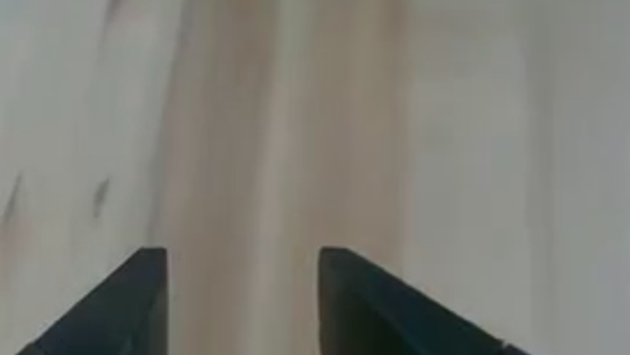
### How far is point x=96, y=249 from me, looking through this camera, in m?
0.218

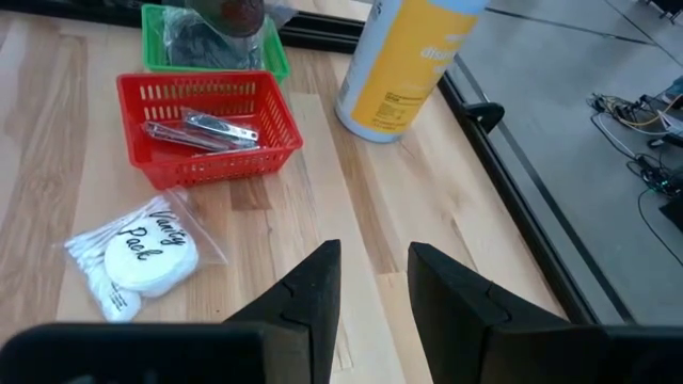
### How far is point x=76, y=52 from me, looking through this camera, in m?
0.399

